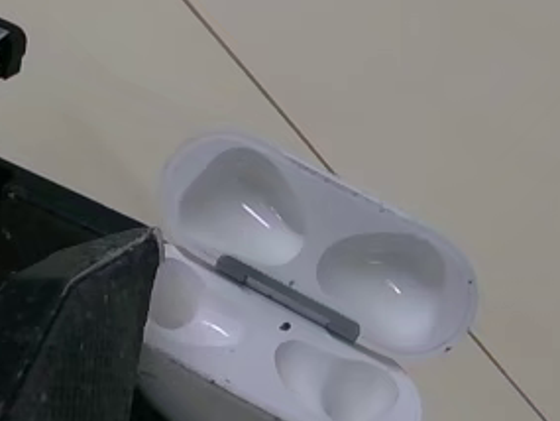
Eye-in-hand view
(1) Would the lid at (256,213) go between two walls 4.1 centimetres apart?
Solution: yes
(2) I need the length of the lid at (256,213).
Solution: Around 5.5 centimetres long.
